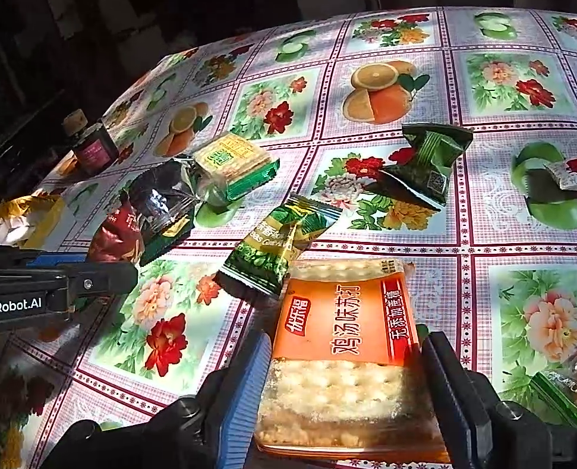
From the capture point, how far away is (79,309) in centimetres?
26.6

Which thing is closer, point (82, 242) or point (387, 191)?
point (387, 191)

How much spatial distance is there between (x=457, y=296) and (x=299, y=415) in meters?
0.121

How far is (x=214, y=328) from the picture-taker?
0.697 ft

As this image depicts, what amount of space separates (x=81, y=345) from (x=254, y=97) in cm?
31.2

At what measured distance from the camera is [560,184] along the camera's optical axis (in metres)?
0.185

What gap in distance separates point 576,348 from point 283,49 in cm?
45.4

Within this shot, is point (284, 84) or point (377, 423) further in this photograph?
point (284, 84)

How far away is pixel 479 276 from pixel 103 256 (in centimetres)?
21.4

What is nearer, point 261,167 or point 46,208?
point 261,167

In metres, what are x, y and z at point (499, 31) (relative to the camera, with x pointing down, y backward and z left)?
(-0.233, -0.312, -0.226)

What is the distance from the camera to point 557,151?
21.7cm

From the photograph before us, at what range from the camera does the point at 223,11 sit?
2210 mm

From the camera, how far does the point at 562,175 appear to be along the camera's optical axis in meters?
0.191

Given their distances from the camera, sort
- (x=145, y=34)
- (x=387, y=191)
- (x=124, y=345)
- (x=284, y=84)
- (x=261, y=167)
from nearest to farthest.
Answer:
(x=124, y=345) < (x=387, y=191) < (x=261, y=167) < (x=284, y=84) < (x=145, y=34)

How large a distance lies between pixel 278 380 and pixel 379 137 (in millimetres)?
244

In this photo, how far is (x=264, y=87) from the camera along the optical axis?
400 mm

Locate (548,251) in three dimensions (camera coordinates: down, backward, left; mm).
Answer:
(9, -171, -149)

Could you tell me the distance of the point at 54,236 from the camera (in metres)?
0.347

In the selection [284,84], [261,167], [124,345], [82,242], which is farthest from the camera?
[284,84]

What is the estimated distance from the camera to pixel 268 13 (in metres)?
2.180

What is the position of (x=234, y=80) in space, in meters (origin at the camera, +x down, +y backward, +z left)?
(-0.197, -0.438, 0.074)

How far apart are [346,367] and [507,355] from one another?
9.6cm
